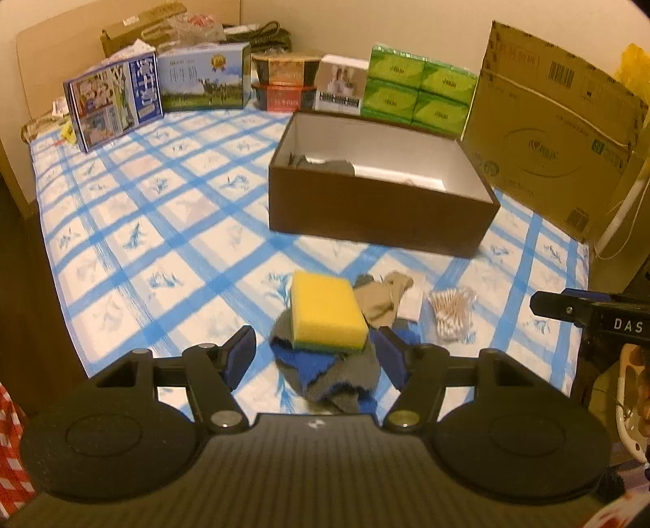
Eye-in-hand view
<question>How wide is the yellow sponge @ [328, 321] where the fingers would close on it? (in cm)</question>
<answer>7.2</answer>
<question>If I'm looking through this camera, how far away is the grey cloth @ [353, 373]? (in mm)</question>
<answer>264</answer>
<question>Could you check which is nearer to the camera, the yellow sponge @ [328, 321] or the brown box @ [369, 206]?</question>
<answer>yellow sponge</answer>
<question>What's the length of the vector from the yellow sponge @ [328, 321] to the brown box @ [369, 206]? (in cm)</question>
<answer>19.7</answer>
